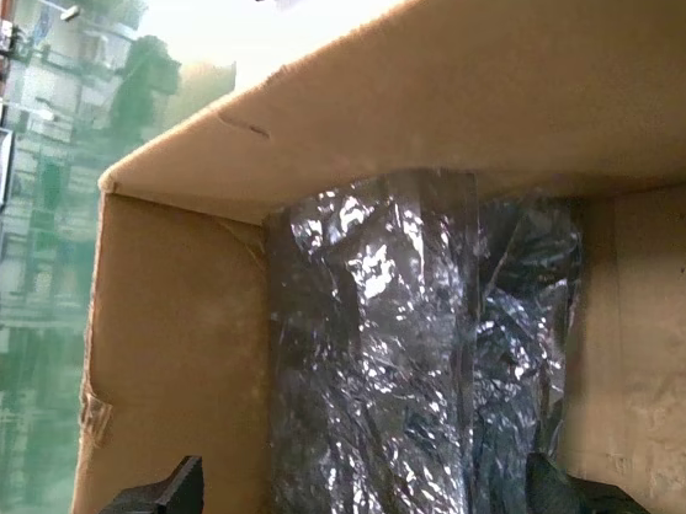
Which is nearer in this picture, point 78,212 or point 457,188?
point 457,188

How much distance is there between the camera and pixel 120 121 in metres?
3.138

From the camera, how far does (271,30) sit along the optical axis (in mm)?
447

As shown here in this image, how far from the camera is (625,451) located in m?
0.194

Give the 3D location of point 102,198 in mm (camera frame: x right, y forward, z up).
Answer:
(-115, 232, 28)

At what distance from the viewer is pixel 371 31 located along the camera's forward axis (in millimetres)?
114

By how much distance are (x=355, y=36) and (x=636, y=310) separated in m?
0.164

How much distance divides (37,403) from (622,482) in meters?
4.233

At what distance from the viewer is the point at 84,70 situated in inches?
151.48

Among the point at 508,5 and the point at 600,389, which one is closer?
the point at 508,5

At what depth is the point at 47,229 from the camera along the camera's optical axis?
13.164ft

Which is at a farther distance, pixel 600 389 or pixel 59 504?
pixel 59 504

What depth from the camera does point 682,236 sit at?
0.631 ft

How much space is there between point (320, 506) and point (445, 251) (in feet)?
0.460

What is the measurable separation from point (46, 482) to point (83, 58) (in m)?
3.203

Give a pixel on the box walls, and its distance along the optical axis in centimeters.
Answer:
[166,347], 24.6 centimeters

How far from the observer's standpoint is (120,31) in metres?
3.392

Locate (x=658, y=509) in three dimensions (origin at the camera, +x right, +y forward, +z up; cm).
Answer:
(12.3, 18.3, -9.9)

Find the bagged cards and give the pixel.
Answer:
[365, 486]
